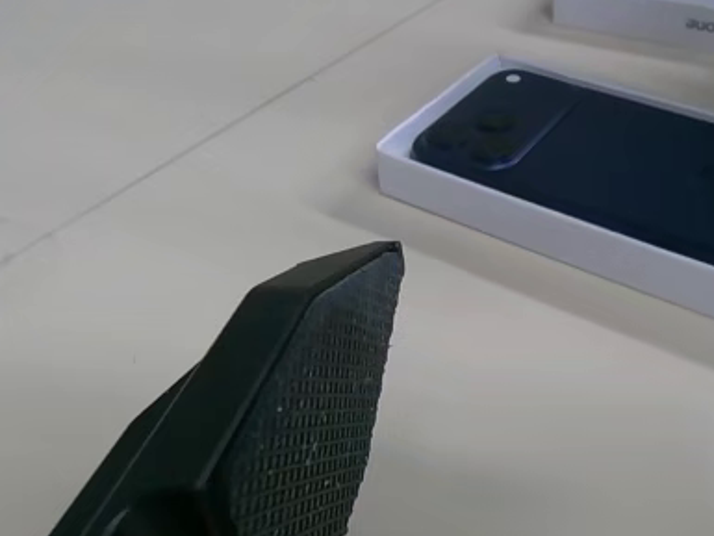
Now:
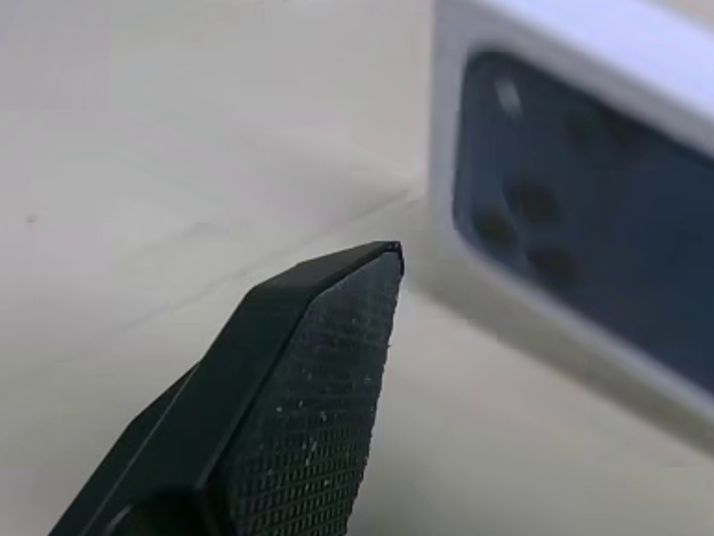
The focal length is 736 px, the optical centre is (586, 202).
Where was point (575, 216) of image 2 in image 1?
moved
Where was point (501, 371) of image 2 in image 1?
hidden
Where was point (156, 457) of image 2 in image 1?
on the gripper
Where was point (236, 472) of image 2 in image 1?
on the gripper
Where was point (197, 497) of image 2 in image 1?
on the gripper
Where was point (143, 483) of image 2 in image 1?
on the gripper
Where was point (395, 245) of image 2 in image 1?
on the gripper
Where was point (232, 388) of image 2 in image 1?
on the gripper
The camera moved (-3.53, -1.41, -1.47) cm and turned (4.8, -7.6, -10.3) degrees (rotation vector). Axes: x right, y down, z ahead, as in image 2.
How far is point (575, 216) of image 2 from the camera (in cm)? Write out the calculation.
In image 1: it moved, so can't triangulate
Depth ≈ 19.4 cm
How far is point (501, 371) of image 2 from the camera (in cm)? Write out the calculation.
In image 1: hidden, so can't triangulate
Depth ≈ 23.7 cm
